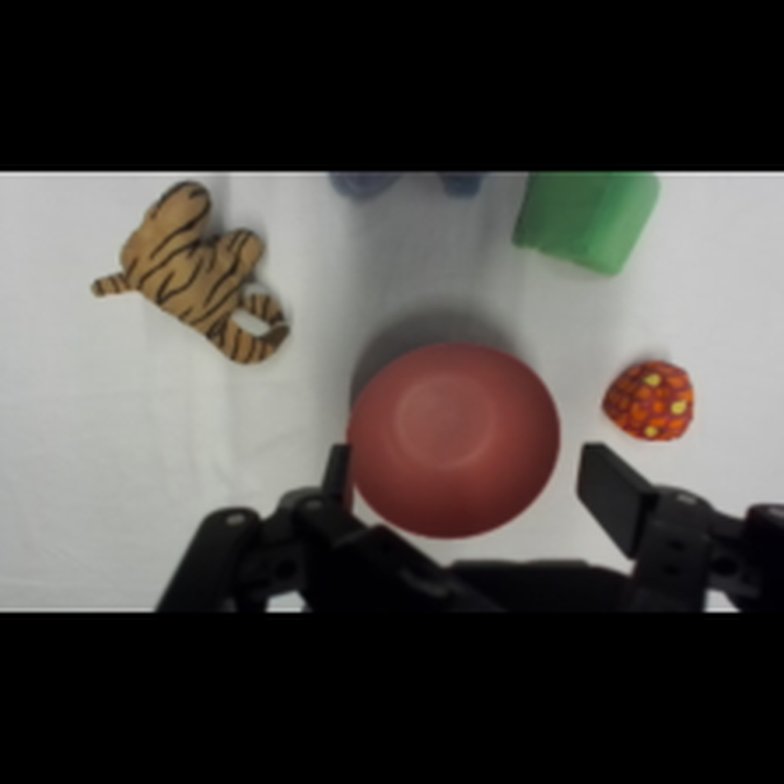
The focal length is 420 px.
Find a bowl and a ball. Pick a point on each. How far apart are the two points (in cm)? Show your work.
Bowl: pixel (453, 439), depth ~ 40.5 cm
Ball: pixel (649, 400), depth ~ 34.9 cm
Difference in the image plane ~ 15.8 cm
Depth difference = 40.5 - 34.9 = 5.6 cm
Distance = sqrt(difference in the image plane**2 + depth difference**2) = sqrt(15.8**2 + 5.6**2) = 16.8 cm
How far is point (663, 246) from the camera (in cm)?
36.2
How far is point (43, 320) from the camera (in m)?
0.372
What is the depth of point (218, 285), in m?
0.310
